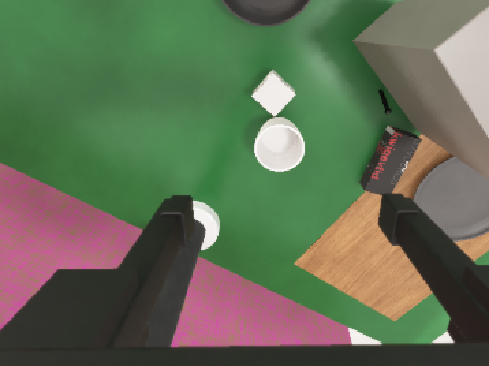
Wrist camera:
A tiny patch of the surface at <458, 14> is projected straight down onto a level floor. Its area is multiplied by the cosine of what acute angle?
90°.
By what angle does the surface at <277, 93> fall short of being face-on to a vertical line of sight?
0°.
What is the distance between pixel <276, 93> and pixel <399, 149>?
0.189 m.
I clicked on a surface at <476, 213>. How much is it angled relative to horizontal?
0°.
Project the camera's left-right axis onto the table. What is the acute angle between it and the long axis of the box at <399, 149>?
75°.
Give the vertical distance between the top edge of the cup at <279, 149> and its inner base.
0.051 m.
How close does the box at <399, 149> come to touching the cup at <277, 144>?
0.113 m.
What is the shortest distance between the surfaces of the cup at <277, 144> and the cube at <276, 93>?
0.006 m.
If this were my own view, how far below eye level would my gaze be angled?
61°.
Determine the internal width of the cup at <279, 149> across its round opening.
0.060 m.
